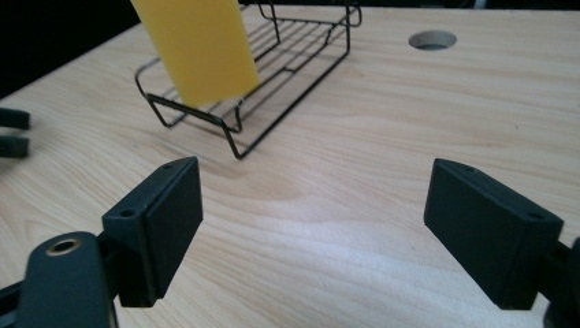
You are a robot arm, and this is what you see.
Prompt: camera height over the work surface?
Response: 17.1 centimetres

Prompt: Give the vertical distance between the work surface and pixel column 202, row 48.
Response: 8.5 centimetres

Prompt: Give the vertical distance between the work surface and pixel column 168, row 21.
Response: 10.9 centimetres

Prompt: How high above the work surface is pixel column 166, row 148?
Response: 0.0 centimetres

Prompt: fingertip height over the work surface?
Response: 8.6 centimetres

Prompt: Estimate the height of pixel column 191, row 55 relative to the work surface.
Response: 8.2 centimetres

